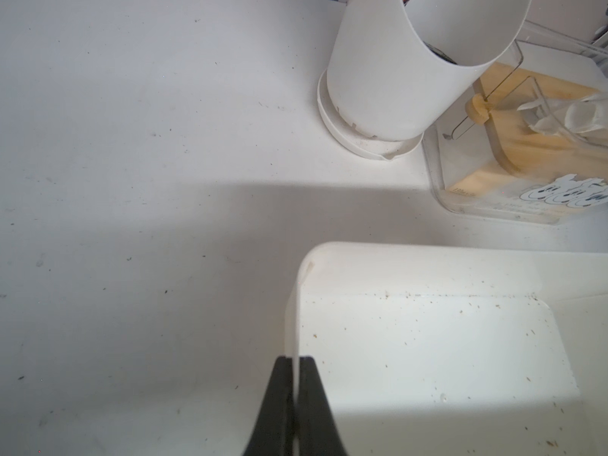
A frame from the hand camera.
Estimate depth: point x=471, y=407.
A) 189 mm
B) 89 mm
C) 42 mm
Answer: A
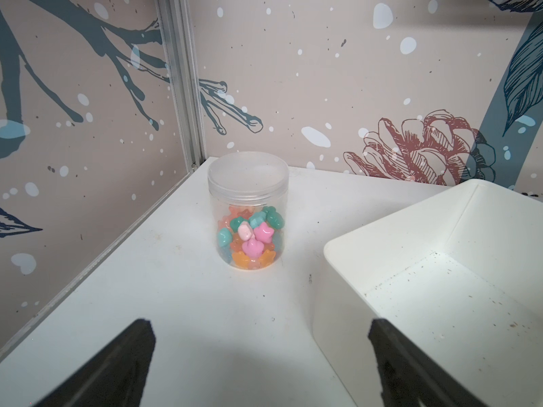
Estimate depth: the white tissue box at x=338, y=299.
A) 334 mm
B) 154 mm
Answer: B
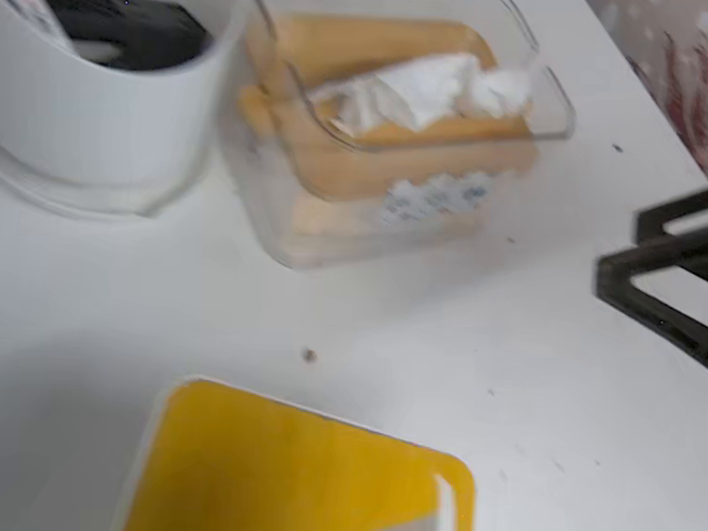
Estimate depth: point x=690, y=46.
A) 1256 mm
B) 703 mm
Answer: B
